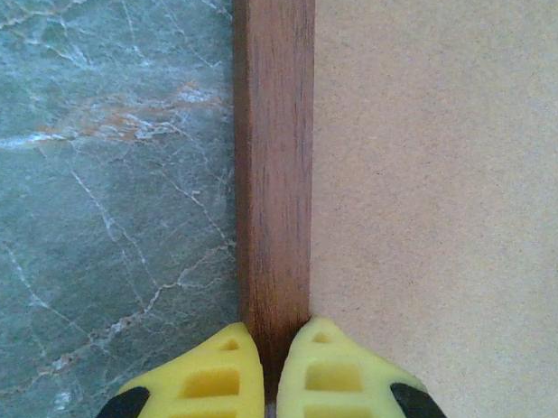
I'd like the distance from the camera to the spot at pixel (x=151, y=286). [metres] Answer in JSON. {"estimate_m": 0.089}
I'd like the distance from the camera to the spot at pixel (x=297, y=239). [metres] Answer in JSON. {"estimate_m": 0.083}
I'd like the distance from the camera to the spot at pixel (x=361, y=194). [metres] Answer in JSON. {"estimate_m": 0.103}
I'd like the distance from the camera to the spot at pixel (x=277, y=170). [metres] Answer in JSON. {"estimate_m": 0.078}
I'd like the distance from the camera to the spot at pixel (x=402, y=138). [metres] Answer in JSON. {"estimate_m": 0.104}
